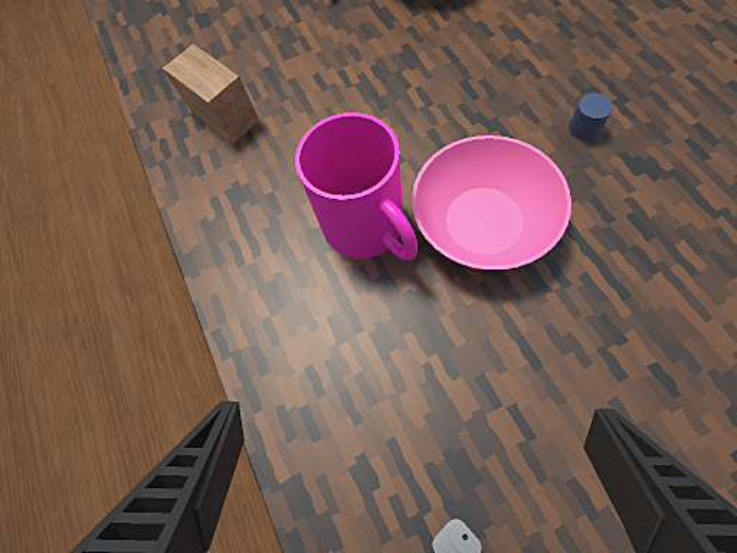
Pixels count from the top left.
> How much is the distance from the mug at pixel (353, 169) to the cap at pixel (590, 115) in inches? Use a full sentence.
Measured point to point, the mug at pixel (353, 169) and the cap at pixel (590, 115) are 8 inches apart.
> Depth of the spot at pixel (98, 113) from the viewer in inches? Use a full sentence.
The distance between the camera and the spot at pixel (98, 113) comes out to 57 inches.
> Depth of the bowl at pixel (491, 202) from the viewer in inches? Use a full sentence.
The bowl at pixel (491, 202) lies at roughly 16 inches from the camera.
> how far apart the block at pixel (212, 92) and the bowl at pixel (491, 202)
Give it in inches. Use a full sentence.
The actual distance between the block at pixel (212, 92) and the bowl at pixel (491, 202) is close to 11 inches.
> What's the range from the camera to the cap at pixel (590, 115) in inches? Use a full sentence.
The cap at pixel (590, 115) lies at roughly 16 inches from the camera.
> Is the block at pixel (212, 92) or is the spot at pixel (36, 370) the farther one from the camera? Use a full sentence.
Comparing the block at pixel (212, 92) with the spot at pixel (36, 370), the object at greater depth is the spot at pixel (36, 370).
> What distance separates the spot at pixel (566, 110) from the spot at pixel (36, 370) in inches? Use a full sentence.
The 3D distance between the spot at pixel (566, 110) and the spot at pixel (36, 370) comes to 51 inches.
